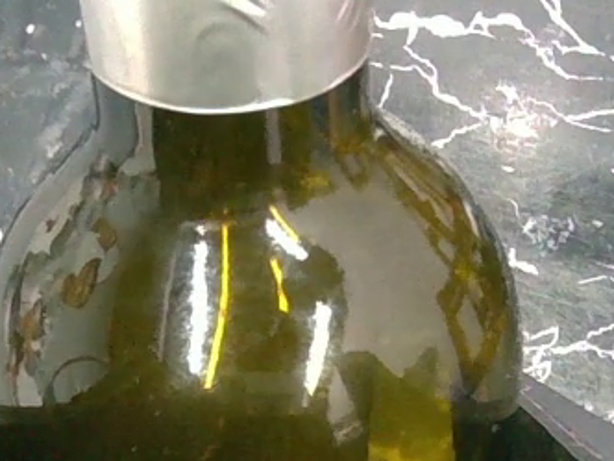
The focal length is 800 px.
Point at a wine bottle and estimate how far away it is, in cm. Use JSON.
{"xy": [246, 356], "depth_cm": 8.3}
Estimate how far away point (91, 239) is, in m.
0.088
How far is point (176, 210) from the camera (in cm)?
8.3
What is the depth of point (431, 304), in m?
0.091
